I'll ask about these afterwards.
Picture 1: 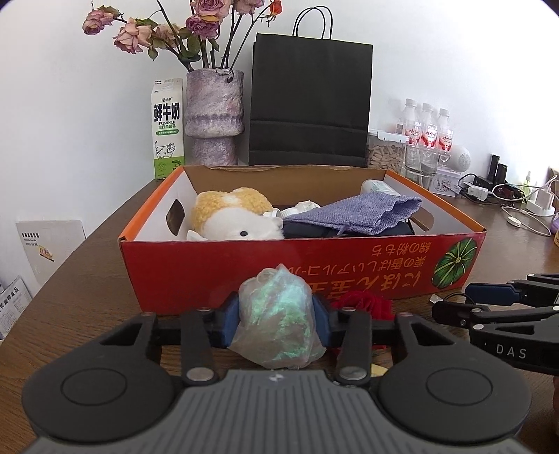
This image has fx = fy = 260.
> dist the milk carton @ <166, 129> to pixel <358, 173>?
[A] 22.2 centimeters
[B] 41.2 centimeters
B
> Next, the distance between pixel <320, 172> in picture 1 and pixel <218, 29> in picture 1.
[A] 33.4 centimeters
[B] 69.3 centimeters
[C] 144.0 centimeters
A
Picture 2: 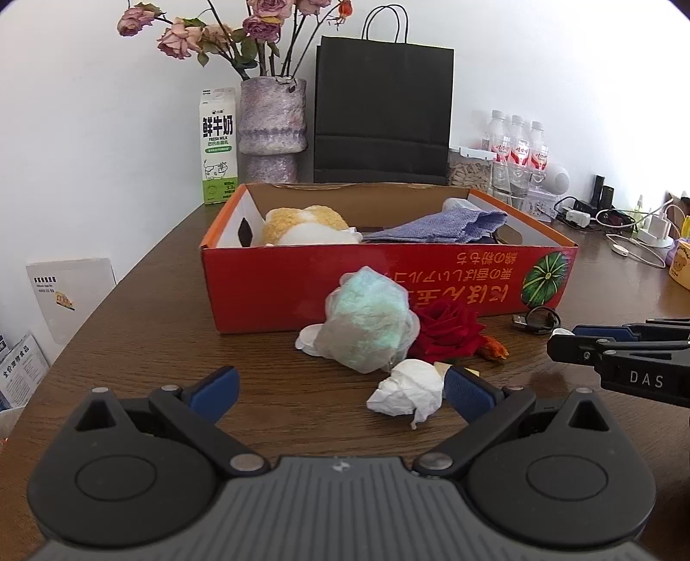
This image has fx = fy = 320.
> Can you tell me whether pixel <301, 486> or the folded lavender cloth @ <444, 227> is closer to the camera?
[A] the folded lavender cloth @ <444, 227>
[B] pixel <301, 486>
B
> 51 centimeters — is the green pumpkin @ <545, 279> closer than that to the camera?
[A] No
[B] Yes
B
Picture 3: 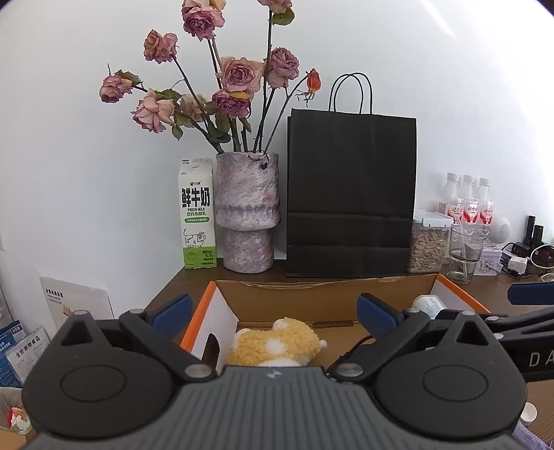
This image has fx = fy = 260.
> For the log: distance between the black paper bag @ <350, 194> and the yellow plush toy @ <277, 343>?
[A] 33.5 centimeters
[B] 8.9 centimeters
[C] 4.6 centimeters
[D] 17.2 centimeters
A
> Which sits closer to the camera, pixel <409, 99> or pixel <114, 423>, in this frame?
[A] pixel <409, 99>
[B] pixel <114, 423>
B
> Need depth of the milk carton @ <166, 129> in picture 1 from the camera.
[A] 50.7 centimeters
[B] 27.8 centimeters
A
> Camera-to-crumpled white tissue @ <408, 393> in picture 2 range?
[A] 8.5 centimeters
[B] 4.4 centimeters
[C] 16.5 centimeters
C
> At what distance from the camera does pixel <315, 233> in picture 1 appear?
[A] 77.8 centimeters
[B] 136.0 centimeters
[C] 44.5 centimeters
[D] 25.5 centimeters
D
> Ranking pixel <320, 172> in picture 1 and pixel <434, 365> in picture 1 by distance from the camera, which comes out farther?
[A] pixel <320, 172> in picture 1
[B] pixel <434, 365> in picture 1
A
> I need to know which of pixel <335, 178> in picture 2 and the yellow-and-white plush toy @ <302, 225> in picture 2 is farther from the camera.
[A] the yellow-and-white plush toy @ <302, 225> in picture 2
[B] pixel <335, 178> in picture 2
B
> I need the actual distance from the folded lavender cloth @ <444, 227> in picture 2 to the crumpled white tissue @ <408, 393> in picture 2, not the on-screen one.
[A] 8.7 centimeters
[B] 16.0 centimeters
B
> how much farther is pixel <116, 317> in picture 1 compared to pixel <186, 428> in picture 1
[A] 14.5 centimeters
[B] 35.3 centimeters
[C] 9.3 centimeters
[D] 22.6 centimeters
A
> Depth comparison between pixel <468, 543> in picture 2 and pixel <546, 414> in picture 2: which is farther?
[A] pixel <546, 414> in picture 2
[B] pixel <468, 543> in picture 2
A
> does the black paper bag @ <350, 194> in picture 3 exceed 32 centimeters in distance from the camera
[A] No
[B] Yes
B
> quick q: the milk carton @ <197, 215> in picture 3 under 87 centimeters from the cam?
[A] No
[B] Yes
B
